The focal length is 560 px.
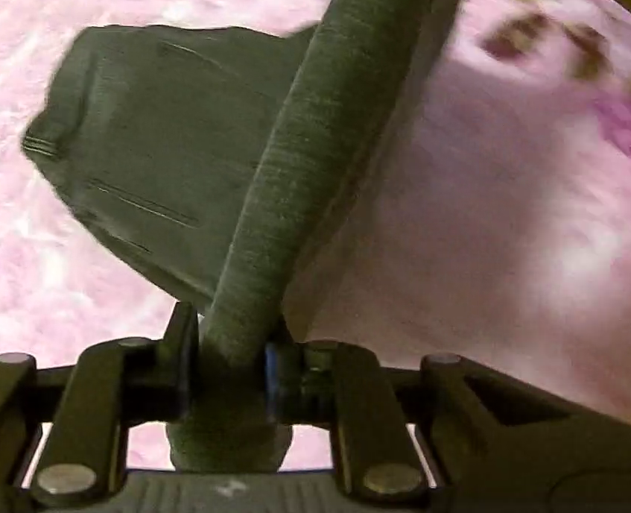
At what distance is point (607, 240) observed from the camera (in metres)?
0.334

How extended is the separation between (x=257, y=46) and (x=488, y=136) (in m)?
0.222

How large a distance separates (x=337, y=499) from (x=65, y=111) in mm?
540

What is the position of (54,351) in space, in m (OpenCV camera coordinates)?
(-0.245, 0.095, 0.483)

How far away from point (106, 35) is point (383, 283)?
0.378 metres

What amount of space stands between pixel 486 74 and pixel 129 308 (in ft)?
1.160

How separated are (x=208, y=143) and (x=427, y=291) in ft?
0.720

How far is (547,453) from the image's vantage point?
70 mm

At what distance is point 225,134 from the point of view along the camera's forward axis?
0.451 meters

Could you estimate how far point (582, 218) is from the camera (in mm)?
344

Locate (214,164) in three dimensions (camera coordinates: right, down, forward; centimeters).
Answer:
(-8.3, -7.5, 44.7)

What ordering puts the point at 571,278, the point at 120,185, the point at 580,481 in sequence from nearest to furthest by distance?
1. the point at 580,481
2. the point at 571,278
3. the point at 120,185

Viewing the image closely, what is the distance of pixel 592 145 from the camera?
35.4 centimetres

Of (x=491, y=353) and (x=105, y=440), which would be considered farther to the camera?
(x=491, y=353)

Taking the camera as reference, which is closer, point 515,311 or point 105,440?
point 105,440

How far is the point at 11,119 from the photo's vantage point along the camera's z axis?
2.052 ft

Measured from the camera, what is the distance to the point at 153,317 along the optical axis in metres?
0.452

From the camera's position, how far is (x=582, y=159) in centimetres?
35.5

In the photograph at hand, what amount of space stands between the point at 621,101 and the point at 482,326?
194 mm

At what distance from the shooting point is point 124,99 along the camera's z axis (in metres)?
0.489

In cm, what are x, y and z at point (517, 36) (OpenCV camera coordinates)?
(16.4, -16.8, 39.7)

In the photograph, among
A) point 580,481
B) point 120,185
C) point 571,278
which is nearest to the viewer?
point 580,481

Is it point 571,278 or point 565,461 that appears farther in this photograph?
point 571,278
